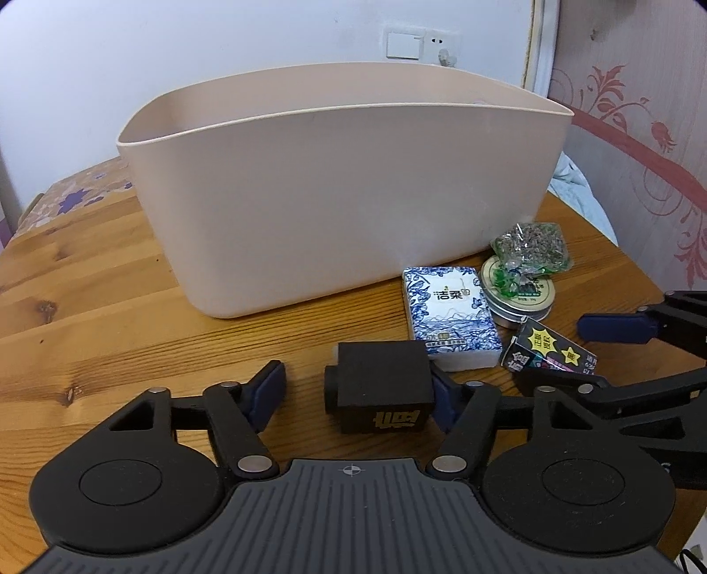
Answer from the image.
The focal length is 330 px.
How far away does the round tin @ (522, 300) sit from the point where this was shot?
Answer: 17.7 centimeters.
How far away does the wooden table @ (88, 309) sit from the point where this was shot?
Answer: 19.5 centimeters.
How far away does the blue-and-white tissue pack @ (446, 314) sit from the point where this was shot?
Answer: 16.9 centimeters.
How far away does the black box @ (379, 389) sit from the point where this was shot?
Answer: 12.1 centimeters.
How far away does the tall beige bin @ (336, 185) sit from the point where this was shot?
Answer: 13.9 centimeters.
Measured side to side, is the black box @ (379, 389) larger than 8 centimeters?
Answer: No.
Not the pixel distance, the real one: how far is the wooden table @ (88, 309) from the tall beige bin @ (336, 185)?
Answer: 21.4 centimeters.
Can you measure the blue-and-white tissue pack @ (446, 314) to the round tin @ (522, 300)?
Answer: 5.2 centimeters.
